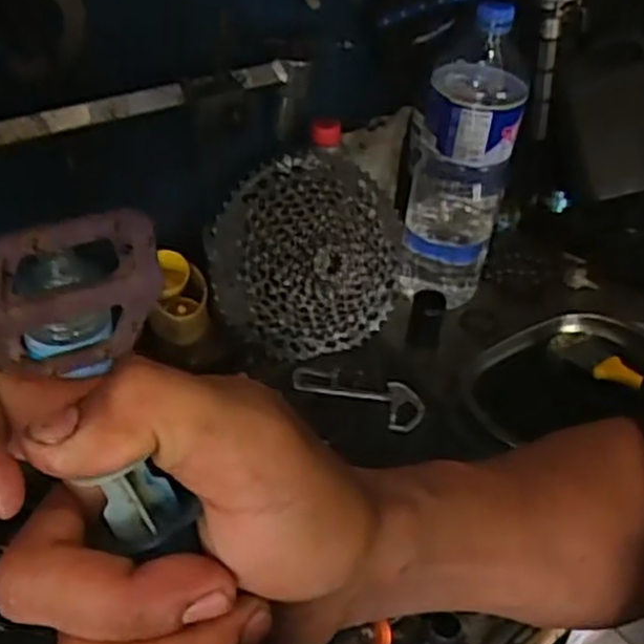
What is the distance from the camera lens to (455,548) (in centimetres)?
27.4

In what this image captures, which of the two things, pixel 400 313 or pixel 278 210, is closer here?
pixel 278 210

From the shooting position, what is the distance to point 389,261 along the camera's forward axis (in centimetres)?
77.1

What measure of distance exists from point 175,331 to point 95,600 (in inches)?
20.15

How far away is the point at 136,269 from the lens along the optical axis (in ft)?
1.383

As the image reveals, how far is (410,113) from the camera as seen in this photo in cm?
83.8

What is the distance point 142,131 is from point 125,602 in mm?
491

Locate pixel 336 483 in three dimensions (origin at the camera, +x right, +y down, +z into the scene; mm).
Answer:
(4, 43, 206)

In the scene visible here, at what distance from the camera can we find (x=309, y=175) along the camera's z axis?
2.397 ft

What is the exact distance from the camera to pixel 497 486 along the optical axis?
303 millimetres

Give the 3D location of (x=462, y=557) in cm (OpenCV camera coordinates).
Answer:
(5.0, 8.4, 27.8)

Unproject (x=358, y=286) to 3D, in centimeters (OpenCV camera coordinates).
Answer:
(3.5, -3.4, 74.6)

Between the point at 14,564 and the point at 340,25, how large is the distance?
606 millimetres

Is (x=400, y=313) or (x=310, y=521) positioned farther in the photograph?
(x=400, y=313)

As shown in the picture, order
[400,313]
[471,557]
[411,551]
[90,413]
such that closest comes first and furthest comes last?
[90,413] < [411,551] < [471,557] < [400,313]

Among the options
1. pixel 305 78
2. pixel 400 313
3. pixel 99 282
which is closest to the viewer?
pixel 99 282

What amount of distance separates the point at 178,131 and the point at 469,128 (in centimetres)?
25.2

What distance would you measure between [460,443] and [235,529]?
0.519m

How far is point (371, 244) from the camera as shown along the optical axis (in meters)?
0.752

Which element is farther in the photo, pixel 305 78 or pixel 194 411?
pixel 305 78

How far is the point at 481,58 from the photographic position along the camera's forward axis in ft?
2.373

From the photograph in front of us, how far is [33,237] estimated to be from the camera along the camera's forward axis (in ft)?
1.207

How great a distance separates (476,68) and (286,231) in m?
0.238
